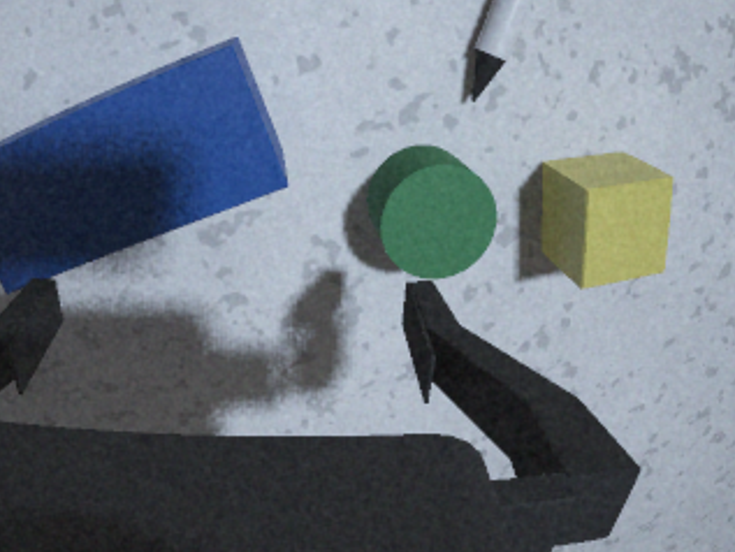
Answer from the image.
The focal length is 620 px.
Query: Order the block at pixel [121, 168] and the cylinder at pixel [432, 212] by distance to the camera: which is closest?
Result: Looks like the block.
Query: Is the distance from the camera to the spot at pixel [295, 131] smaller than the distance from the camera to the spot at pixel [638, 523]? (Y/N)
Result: Y
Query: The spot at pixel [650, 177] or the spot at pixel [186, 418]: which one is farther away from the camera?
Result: The spot at pixel [186, 418], it's more distant.
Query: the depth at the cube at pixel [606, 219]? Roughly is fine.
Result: Somewhere near 168 millimeters.
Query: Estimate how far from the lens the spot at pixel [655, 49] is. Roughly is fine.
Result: About 181 millimeters.
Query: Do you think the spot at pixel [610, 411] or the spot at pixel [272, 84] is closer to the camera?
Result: The spot at pixel [272, 84] is the nearer one.
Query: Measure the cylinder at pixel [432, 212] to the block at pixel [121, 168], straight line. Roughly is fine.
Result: They're about 81 millimeters apart.
